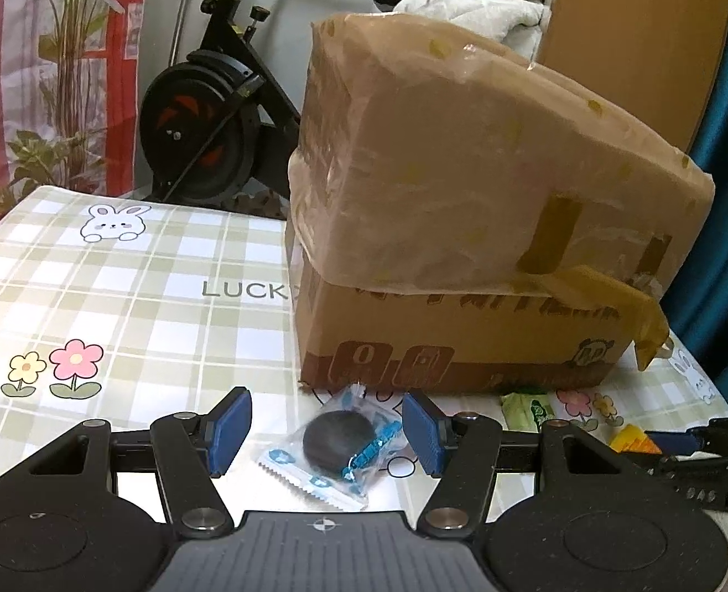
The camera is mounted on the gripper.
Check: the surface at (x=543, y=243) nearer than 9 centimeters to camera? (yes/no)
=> no
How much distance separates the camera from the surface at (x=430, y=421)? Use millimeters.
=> 109 millimeters
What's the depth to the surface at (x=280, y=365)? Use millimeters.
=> 297 millimeters
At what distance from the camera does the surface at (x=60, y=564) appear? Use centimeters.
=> 3.8 centimeters
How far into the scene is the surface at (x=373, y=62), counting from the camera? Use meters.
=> 0.159 meters
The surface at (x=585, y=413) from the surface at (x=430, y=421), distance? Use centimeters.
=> 30.3 centimeters
